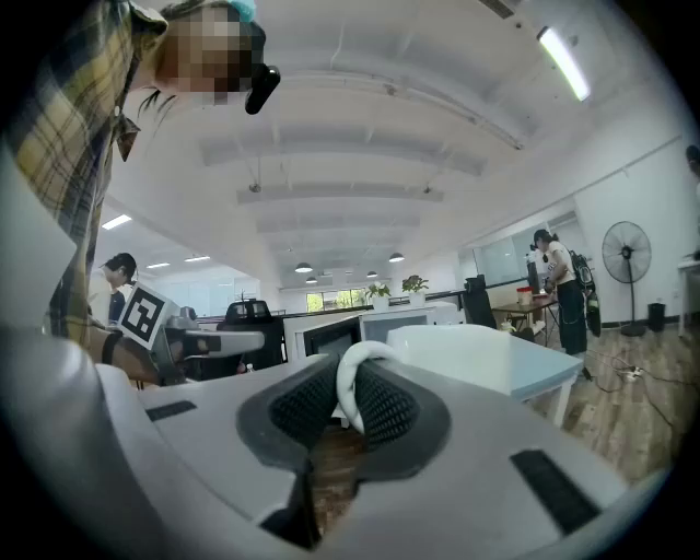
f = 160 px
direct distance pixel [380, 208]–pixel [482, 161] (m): 2.77
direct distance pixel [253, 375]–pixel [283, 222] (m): 5.04
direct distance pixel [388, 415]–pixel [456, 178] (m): 4.56
